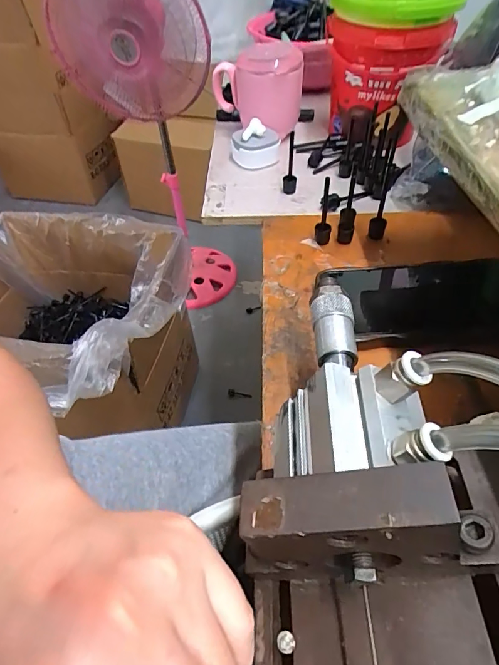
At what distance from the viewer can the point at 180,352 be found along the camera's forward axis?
979 mm

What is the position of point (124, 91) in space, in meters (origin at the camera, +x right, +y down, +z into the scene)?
(-0.293, -0.564, 0.978)

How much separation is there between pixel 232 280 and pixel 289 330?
42.86 inches

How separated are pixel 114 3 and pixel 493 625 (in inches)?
43.44

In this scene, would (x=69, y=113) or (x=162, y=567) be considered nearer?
(x=162, y=567)

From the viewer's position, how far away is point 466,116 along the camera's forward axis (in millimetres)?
241

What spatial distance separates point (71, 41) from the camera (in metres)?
0.922

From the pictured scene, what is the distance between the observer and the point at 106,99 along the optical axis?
1003mm

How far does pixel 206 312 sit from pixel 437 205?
100.7 cm

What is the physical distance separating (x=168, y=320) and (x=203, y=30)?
0.632 m

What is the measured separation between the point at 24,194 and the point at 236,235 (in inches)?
42.73

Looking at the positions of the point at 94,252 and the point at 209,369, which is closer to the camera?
the point at 94,252

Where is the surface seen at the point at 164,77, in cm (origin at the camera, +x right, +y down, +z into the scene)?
(-19.6, -58.8, 96.2)

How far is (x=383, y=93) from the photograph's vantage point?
1.478 ft

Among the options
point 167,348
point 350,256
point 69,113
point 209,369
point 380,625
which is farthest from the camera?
point 69,113

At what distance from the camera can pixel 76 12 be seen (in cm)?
88.3

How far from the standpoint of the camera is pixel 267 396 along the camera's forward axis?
0.288 m

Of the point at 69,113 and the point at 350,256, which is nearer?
the point at 350,256

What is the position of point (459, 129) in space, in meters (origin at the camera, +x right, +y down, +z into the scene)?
(0.120, -0.116, 0.239)

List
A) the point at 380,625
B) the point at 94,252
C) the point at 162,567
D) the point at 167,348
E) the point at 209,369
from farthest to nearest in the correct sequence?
the point at 209,369 > the point at 94,252 > the point at 167,348 > the point at 380,625 > the point at 162,567

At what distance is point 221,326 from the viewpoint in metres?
1.329

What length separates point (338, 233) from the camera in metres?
0.385

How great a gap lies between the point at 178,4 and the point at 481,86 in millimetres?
839
